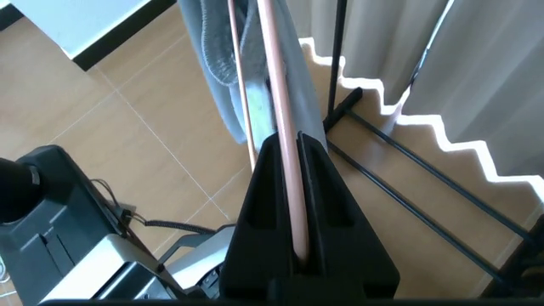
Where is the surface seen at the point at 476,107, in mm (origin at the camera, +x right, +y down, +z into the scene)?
(632, -144, 843)

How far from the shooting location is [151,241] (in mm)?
1009

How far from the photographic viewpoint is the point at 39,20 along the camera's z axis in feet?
4.072

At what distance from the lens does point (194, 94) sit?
122.3 centimetres

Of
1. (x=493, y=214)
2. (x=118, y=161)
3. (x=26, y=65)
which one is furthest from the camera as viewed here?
(x=26, y=65)

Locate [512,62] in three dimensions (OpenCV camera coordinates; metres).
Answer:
(0.589, -0.224, 0.666)

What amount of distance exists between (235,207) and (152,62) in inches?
33.87

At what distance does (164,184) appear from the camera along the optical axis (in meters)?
1.087

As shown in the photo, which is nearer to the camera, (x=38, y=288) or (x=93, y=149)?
(x=38, y=288)

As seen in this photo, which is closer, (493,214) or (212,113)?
(493,214)

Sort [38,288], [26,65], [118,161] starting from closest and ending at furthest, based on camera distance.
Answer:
[38,288], [118,161], [26,65]

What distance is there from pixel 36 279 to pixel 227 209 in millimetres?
664

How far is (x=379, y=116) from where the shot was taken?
1045 millimetres

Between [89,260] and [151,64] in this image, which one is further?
[151,64]

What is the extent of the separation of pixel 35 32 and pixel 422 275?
227.6 cm

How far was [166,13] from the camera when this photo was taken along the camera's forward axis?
143.9 cm

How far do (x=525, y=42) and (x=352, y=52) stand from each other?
0.493 m

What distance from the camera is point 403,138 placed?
3.273 ft

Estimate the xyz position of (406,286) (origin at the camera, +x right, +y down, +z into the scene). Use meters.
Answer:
(0.411, 0.403, 0.833)

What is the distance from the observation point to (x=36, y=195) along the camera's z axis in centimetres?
39.1

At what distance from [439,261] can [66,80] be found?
1.820 meters

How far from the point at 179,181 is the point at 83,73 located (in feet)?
2.832

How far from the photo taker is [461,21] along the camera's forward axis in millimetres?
661
